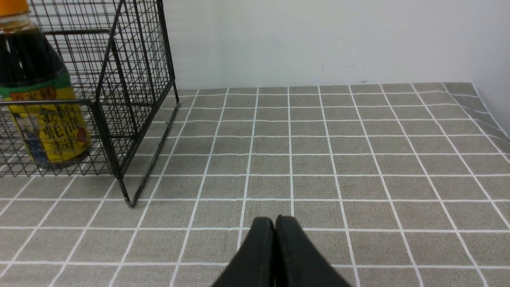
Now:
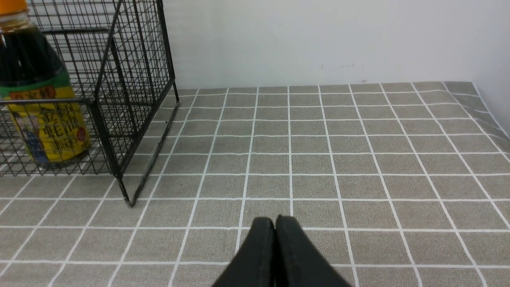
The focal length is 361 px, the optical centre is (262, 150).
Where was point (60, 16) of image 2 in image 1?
[60, 16]
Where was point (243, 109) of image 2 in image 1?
[243, 110]
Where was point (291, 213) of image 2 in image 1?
[292, 214]
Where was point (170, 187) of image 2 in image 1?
[170, 188]
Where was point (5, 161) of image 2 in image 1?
[5, 161]
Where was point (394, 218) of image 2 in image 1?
[395, 218]
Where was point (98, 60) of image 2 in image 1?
[98, 61]
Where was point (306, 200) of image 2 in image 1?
[306, 200]
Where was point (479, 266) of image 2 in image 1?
[479, 267]
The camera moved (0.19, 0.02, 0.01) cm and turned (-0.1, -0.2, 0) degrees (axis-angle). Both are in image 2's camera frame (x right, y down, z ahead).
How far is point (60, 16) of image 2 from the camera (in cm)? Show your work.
Match in image 1: (60, 16)
Lens distortion: small
Corrected for the turn = (60, 16) rotated by (0.1, 0.2, 0) degrees = (62, 16)
Shift in x = 62 - 60 = 2 px, too small to triangulate
Estimated depth ≈ 53.6 cm
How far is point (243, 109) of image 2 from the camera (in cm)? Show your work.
Match in image 1: (243, 110)
Lens distortion: small
Corrected for the turn = (243, 110) rotated by (0.1, 0.2, 0) degrees = (244, 109)
Shift in x = 244 - 243 = 1 px, too small to triangulate
Estimated depth ≈ 53.4 cm
